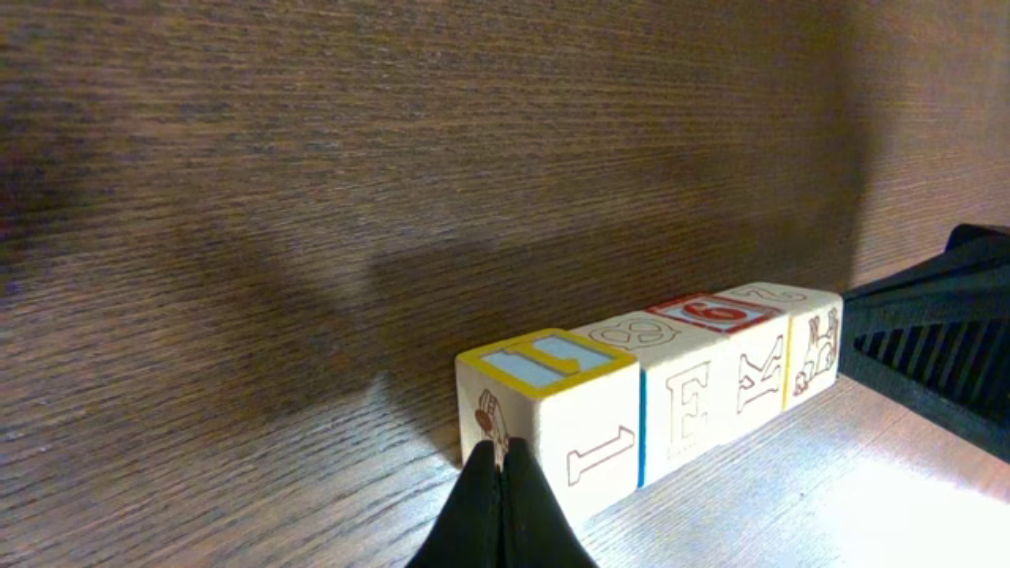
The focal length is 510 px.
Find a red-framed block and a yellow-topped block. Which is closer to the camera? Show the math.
Red-framed block: at (703, 310), depth ≈ 14.6 cm
Yellow-topped block: at (556, 396), depth ≈ 9.4 cm
Depths: 9.4 < 14.6
Closer to the camera: yellow-topped block
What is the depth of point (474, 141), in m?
0.111
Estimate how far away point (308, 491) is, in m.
0.102
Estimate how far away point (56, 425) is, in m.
0.077
